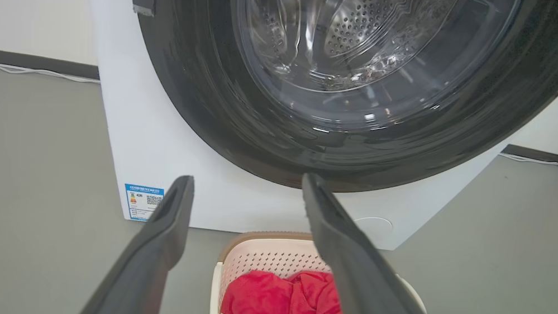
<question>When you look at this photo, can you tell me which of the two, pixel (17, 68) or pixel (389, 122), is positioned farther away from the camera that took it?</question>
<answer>Pixel (17, 68)</answer>
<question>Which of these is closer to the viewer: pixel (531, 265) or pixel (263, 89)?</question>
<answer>Pixel (263, 89)</answer>
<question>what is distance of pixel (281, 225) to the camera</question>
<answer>0.566 meters</answer>
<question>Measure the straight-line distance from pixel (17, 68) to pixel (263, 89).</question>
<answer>1.046 meters</answer>
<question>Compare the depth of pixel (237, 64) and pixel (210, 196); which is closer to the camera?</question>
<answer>Pixel (237, 64)</answer>
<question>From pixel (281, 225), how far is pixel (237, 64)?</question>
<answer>0.354 meters</answer>
